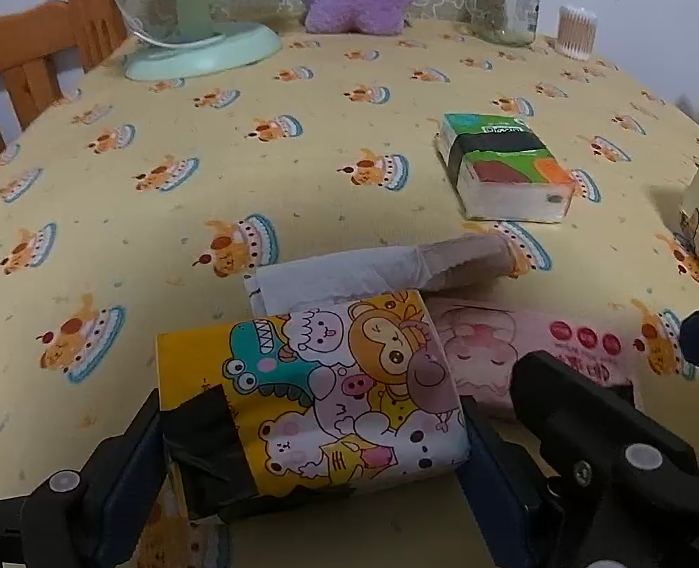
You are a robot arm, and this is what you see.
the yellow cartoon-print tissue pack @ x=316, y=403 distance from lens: 10cm
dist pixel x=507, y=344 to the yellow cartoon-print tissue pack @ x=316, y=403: 7cm
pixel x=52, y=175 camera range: 23cm
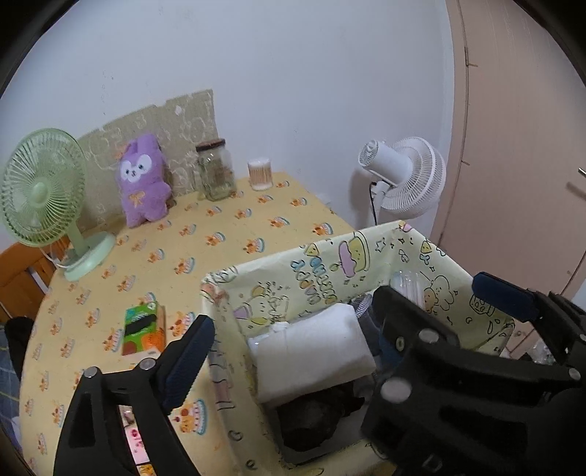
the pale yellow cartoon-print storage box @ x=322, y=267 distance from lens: 19cm
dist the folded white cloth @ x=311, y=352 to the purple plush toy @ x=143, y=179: 51cm
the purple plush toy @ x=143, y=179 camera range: 41cm
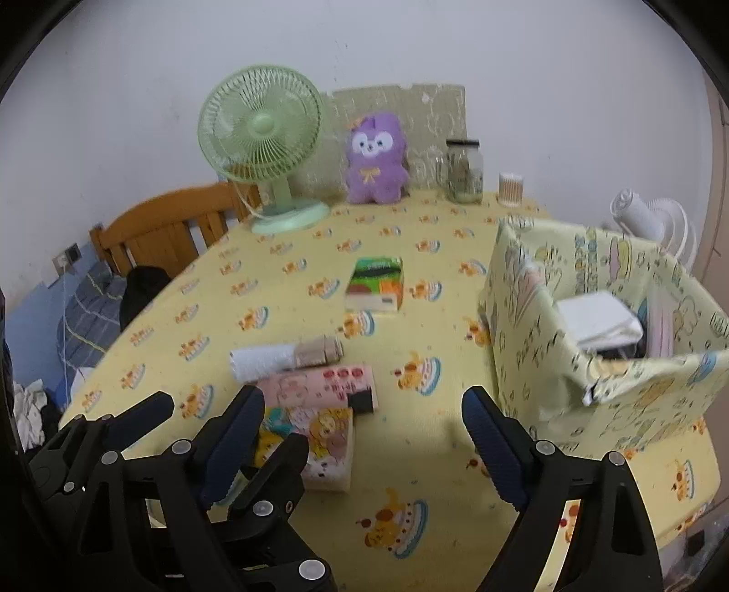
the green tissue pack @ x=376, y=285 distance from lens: 27cm
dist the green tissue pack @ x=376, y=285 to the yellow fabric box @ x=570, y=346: 20cm
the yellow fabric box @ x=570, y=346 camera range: 9cm
